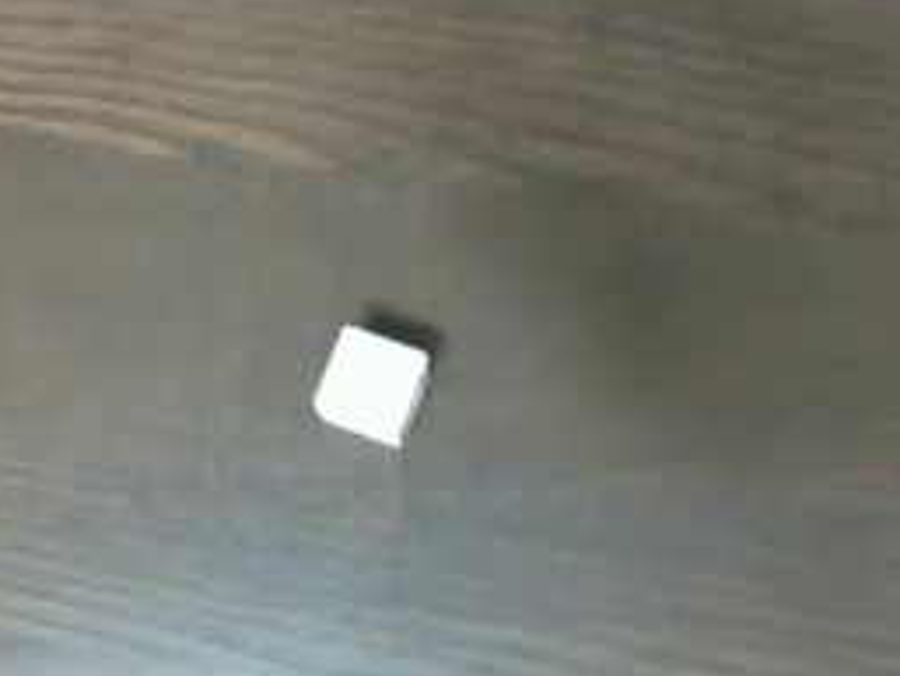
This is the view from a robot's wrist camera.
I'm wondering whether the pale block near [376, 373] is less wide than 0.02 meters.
no
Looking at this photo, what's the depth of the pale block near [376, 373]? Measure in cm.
38.4 centimeters
